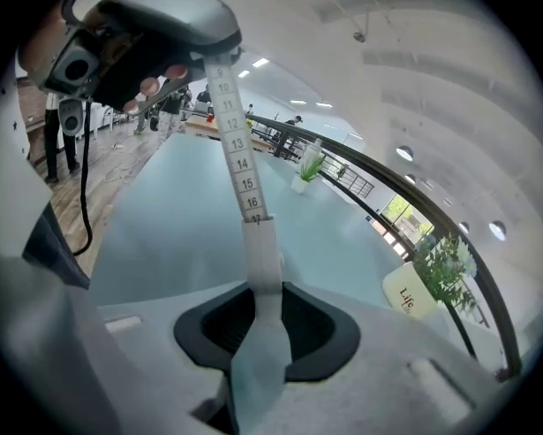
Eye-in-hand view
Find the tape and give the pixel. (244, 163)
